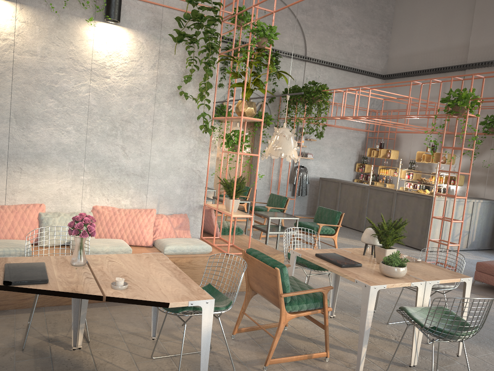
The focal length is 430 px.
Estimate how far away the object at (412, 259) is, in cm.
472.5
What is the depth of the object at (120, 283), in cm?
295.3
